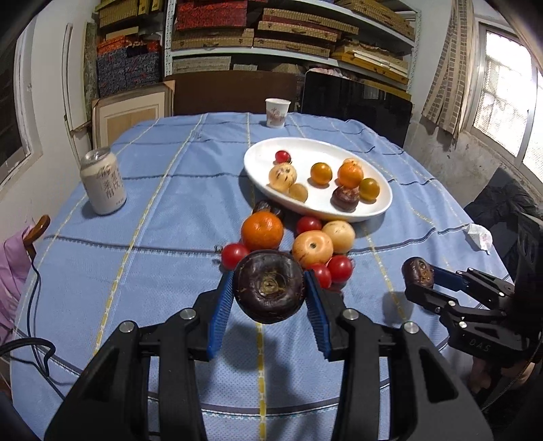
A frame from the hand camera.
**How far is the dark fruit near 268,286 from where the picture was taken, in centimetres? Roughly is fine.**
11 cm

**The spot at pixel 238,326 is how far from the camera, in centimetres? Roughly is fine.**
17 cm

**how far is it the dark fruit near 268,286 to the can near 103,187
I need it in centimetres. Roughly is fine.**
27 cm

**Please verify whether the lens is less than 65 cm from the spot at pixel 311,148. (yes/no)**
Yes

